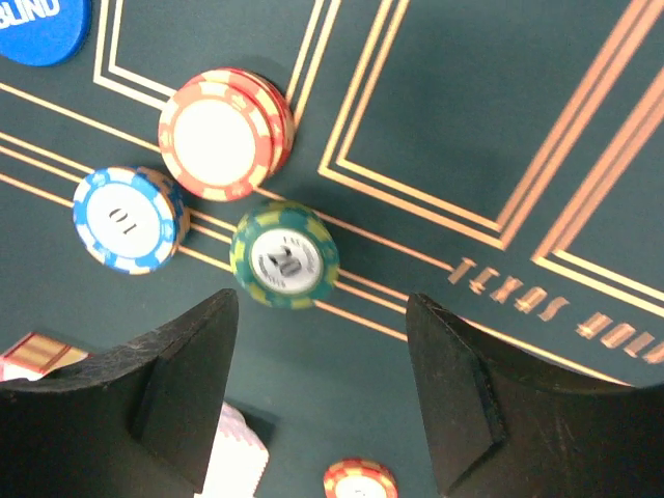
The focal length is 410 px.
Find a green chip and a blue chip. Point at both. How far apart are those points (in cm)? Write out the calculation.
Green chip: at (284, 254), depth: about 15.1 cm
Blue chip: at (43, 31), depth: about 14.4 cm
Offset across the image: about 11.7 cm
Depth offset = 15.1 - 14.4 = 0.7 cm
Straight-line distance = sqrt(offset across the image^2 + depth offset^2) = sqrt(11.7^2 + 0.7^2) = 11.7 cm
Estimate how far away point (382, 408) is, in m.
0.204
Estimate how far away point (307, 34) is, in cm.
13.7
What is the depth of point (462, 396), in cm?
8.9
